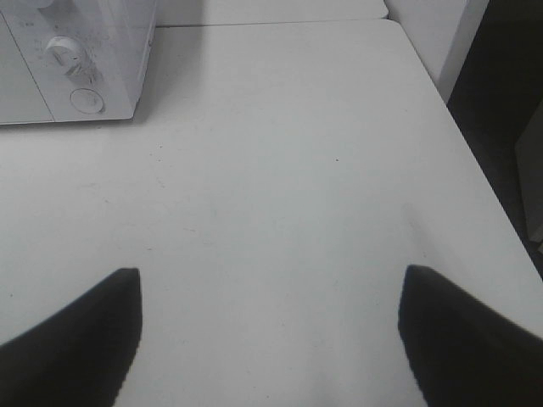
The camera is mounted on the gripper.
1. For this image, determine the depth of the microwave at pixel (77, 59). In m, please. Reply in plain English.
I'd say 0.432 meters.
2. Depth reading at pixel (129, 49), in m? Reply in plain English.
The depth is 0.503 meters.
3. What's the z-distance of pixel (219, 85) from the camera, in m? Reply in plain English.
0.589 meters or so.
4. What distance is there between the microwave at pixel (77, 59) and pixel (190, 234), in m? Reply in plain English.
I'd say 0.210 meters.
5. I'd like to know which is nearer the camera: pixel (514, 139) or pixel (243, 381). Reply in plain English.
Pixel (243, 381) is nearer the lens.
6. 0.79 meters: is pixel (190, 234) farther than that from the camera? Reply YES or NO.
NO
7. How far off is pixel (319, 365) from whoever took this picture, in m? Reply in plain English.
Looks like 0.347 meters.
